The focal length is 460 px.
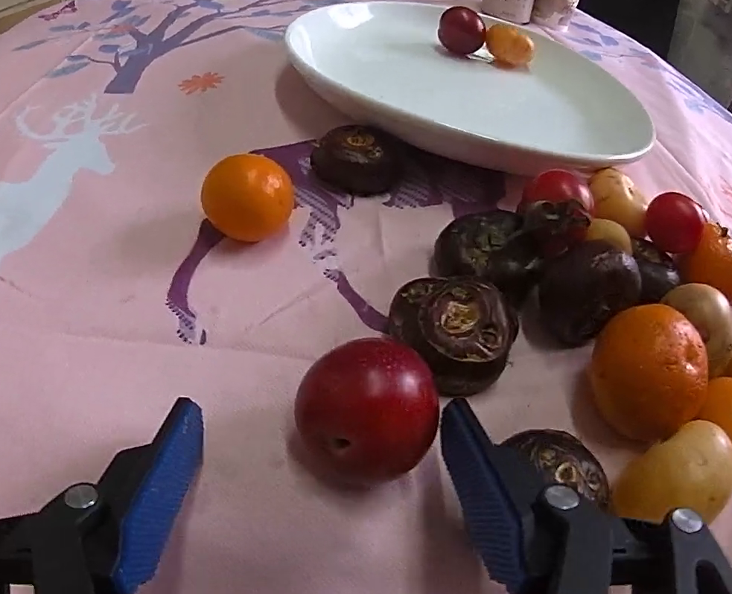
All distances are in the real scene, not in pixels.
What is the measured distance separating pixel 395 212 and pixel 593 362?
110 millimetres

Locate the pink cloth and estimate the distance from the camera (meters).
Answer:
(30,324), 0.140 meters

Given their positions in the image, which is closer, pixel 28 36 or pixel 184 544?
pixel 184 544

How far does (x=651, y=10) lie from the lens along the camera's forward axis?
3.681 feet

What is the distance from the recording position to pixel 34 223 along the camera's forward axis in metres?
0.174

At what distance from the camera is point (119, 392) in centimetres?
13.1

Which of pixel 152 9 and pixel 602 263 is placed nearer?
pixel 602 263

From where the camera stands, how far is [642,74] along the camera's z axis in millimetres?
409

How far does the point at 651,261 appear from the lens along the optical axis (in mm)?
178

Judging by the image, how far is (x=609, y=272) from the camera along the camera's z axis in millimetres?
146

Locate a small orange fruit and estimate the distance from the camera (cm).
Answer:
(510,45), 31.5 cm

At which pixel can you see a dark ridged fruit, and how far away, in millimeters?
(454,332), 141 millimeters

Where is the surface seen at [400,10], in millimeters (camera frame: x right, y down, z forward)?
(36, -249, 344)

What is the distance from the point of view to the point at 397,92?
0.275 metres

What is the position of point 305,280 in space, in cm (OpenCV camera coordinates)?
(-2.3, -0.6, 17.6)

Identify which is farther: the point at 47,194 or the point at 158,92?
the point at 158,92

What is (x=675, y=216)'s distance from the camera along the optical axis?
17.1cm

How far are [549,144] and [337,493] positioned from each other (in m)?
0.236

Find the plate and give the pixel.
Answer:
(402,101)

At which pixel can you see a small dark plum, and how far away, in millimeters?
(462,28), 317 millimeters

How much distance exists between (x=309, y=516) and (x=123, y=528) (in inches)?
2.46
